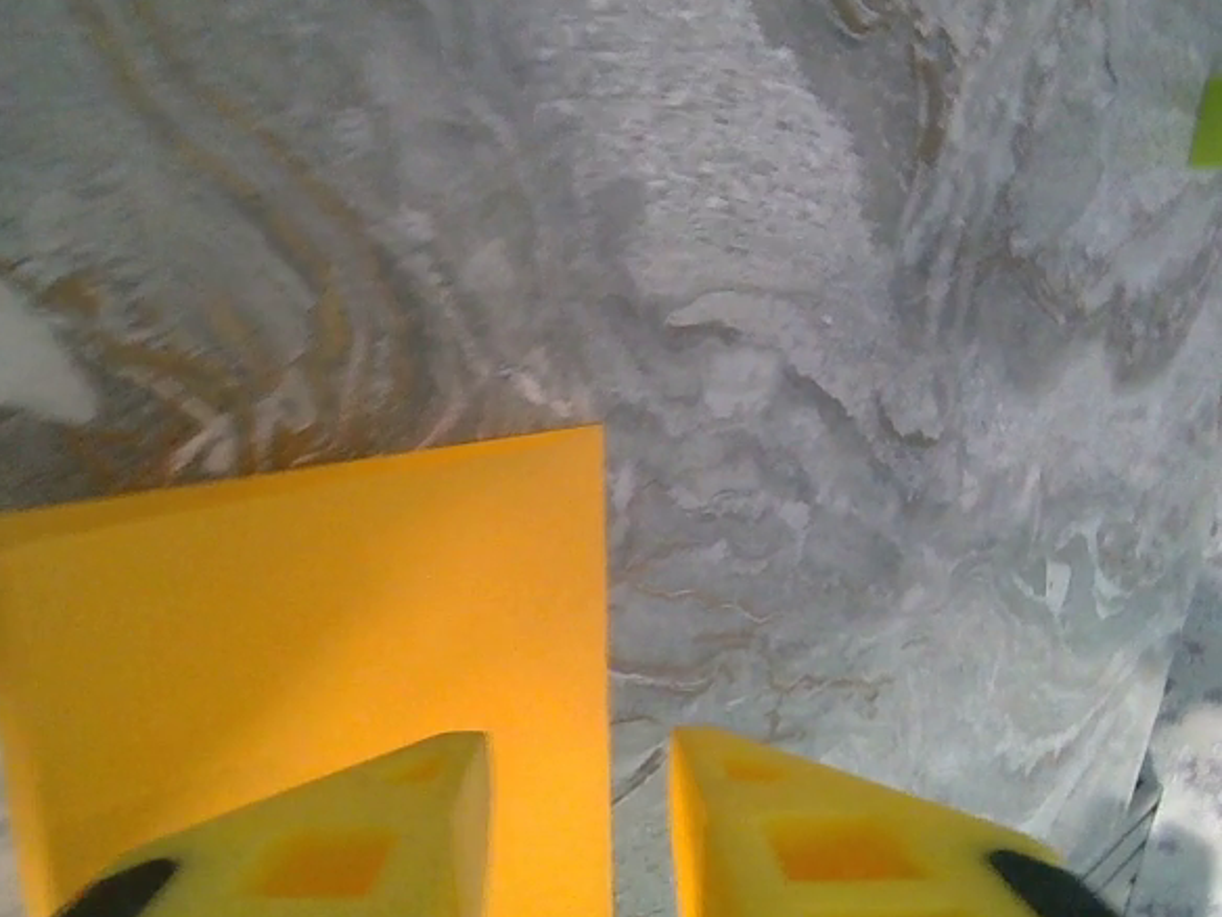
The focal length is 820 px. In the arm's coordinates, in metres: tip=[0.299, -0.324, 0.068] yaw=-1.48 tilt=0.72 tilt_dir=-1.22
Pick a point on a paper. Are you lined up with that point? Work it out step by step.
Paper: at (302, 631)
Going straight down, the gripper lands at: (379, 626)
Gap right in the picture ≈ -0.013 m
Gap up in the picture ≈ 0.003 m
Picture right, in the arm's axes = (cos(yaw), sin(yaw)) = (cos(-1.48), sin(-1.48)) = (0.091, -0.996)
Picture up, in the arm's axes = (-sin(yaw), cos(yaw)) = (0.996, 0.091)
Move = gap right · picture right + gap up · picture up = -0.013 · (0.091, -0.996) + 0.003 · (0.996, 0.091) = (0.002, 0.013) m
Target = tip + move = (0.299, -0.324) + (0.002, 0.013) = (0.301, -0.311) m
Distance to move = √(0.002² + 0.013²) = 0.013 m
Lined up (within 0.02 m)? 0.013 < 0.02, so yes
